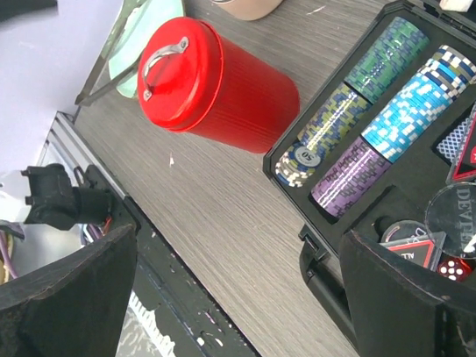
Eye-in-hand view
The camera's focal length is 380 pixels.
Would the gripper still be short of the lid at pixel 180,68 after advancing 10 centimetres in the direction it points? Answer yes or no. yes
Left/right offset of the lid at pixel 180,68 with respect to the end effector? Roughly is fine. Should be 6 centimetres to the left.
